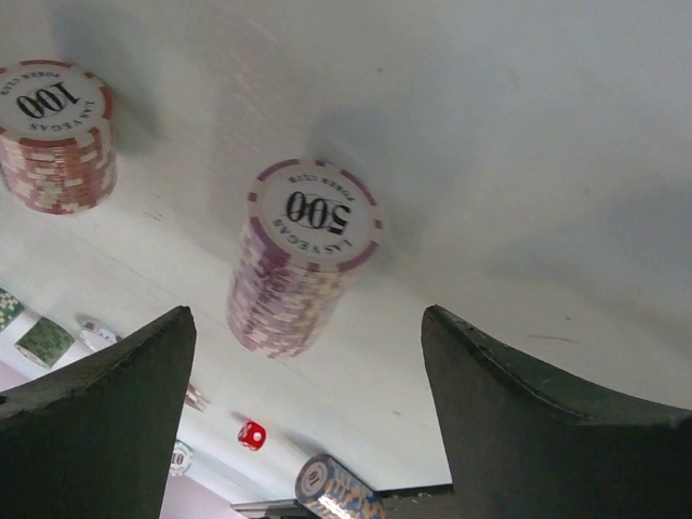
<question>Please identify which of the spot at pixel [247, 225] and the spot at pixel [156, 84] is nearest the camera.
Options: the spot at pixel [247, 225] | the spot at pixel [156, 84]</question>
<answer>the spot at pixel [247, 225]</answer>
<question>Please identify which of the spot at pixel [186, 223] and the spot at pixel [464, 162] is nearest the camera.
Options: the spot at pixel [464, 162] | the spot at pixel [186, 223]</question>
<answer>the spot at pixel [464, 162]</answer>
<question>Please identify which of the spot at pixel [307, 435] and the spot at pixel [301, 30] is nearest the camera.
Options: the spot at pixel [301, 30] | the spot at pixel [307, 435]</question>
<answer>the spot at pixel [301, 30]</answer>
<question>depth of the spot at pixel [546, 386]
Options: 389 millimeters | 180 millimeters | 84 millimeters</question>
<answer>84 millimeters</answer>
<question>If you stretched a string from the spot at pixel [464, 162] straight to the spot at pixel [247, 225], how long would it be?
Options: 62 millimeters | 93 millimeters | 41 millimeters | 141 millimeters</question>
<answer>62 millimeters</answer>
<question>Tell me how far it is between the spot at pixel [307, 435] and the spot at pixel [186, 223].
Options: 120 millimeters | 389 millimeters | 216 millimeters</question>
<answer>216 millimeters</answer>
